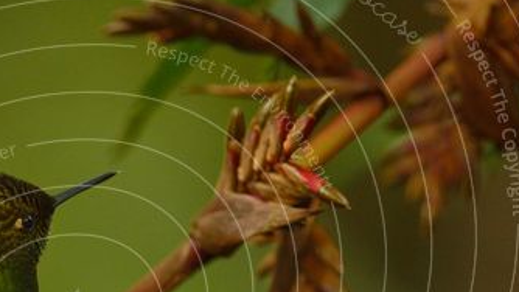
the brown dried bract located at (235,31) overall length: 49 mm
the brown dried bract located at (235,31) observed depth: 407 mm
